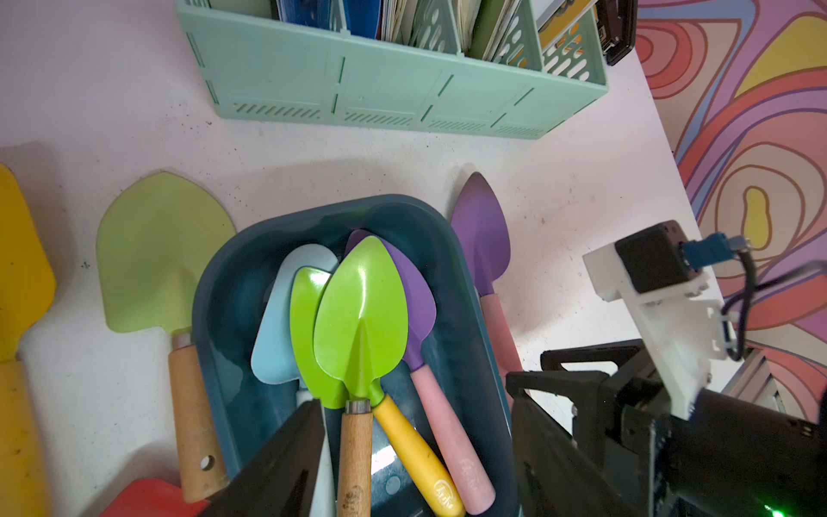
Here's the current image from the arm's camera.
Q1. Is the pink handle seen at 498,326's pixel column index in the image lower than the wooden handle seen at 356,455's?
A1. no

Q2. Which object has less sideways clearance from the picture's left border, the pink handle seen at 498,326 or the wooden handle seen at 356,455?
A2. the wooden handle

